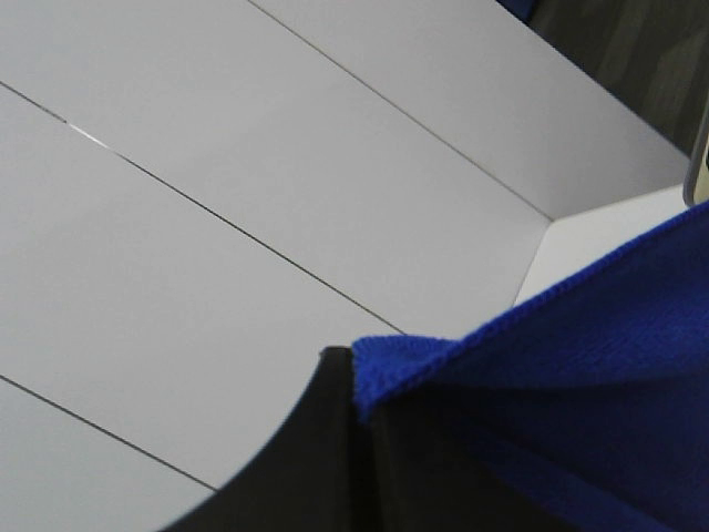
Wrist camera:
Prompt: What is the distance between the camera and the spot at (x=73, y=258)?
Response: approximately 89.4 centimetres

Prompt: I want the one farther from the camera, the spot at (x=318, y=33) or the spot at (x=337, y=473).
Response: the spot at (x=318, y=33)

Prompt: Where along the depth axis is the spot at (x=540, y=259), counting from the camera?
Response: approximately 117.4 centimetres

Prompt: Along the viewing direction, how far away is the spot at (x=158, y=283)?
Response: approximately 93.8 centimetres

Prompt: What's the 3D distance the spot at (x=293, y=276) to the spot at (x=271, y=253)?
Response: approximately 5.9 centimetres

Prompt: How far apart are the spot at (x=318, y=33) and the spot at (x=337, y=473) in real space, point to point?
Response: approximately 107.6 centimetres

Prompt: How far is the spot at (x=271, y=253) from where the picture was taken?
Response: approximately 100.9 centimetres

Prompt: Can you tell how far the spot at (x=293, y=276) is from the camera?
Response: approximately 102.3 centimetres

